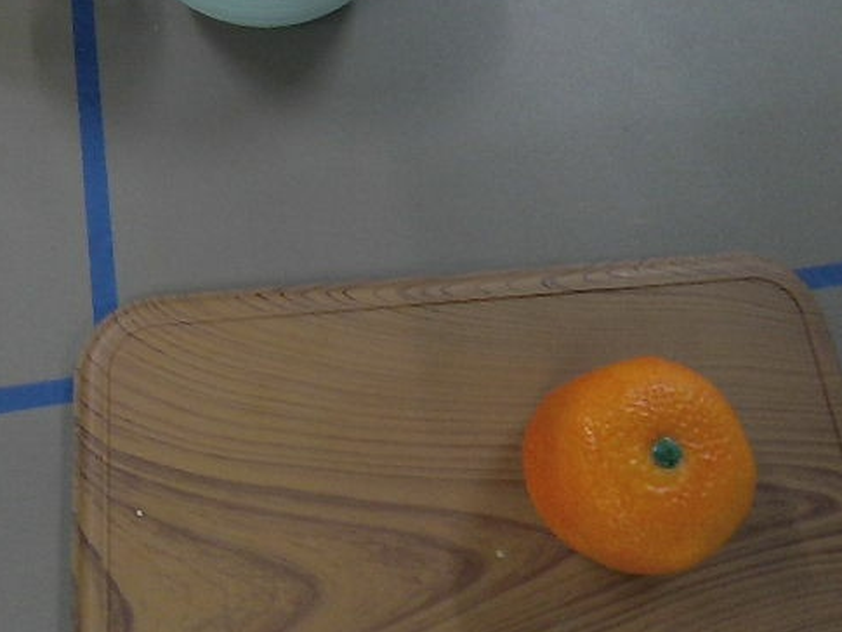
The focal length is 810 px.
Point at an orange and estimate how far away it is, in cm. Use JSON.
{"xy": [639, 473], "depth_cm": 25.3}
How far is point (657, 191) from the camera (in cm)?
35.5
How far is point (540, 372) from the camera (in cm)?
30.8
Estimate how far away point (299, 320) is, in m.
0.312
